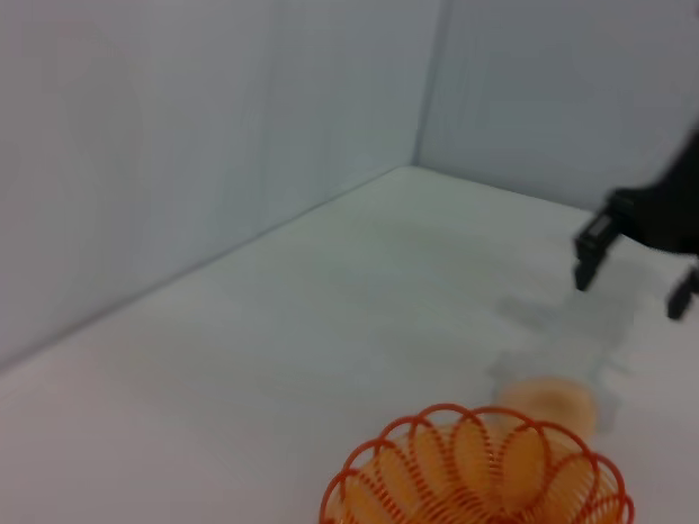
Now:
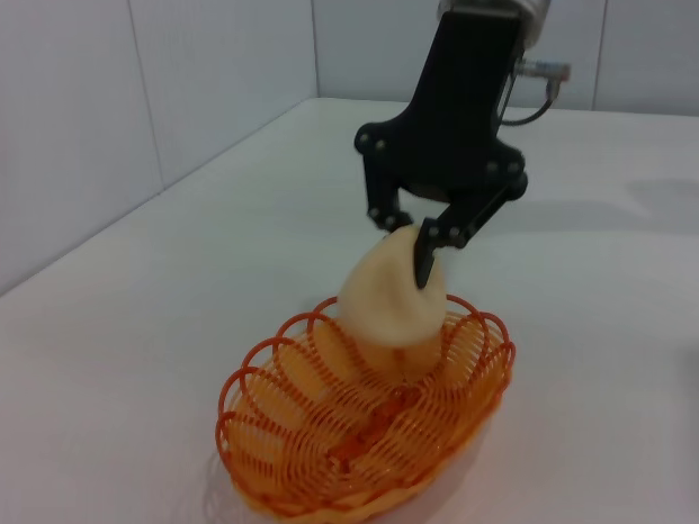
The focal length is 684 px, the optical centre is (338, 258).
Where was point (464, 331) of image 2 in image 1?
[571, 467]
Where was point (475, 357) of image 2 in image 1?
[581, 499]
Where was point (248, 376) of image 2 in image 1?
[348, 478]
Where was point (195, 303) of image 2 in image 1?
[282, 369]
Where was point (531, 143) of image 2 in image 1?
[630, 256]
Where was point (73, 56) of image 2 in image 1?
[208, 101]
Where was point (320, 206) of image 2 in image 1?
[411, 285]
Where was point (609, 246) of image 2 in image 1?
out of view
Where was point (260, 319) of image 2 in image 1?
[347, 402]
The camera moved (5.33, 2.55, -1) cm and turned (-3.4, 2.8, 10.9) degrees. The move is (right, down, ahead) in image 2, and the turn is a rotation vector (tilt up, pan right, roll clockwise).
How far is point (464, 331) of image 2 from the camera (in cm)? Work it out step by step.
Same point in image 1: (571, 467)
Lens distortion: small
Corrected for the turn = (571, 467) rotated by (3.4, -2.8, -10.9) degrees = (562, 378)
Shift in x = 562 - 464 = 98 px
Pixels from centre = 562 - 338 = 224 px
Depth = (focal length * move right - pixels from centre * move ahead) / shift = (684 * 5.33 - 224 * (-1)) / 98 = (3645.72 - (-224)) / 98 = 3869.72 / 98 = 39.5 cm
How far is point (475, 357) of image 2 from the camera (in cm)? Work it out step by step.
Same point in image 1: (581, 499)
Lens distortion: small
Corrected for the turn = (581, 499) rotated by (3.4, -2.8, -10.9) degrees = (576, 406)
Shift in x = 576 - 475 = 101 px
Pixels from centre = 576 - 338 = 238 px
Depth = (focal length * move right - pixels from centre * move ahead) / shift = (684 * 5.33 - 238 * (-1)) / 101 = (3645.72 - (-238)) / 101 = 3883.72 / 101 = 38.5 cm
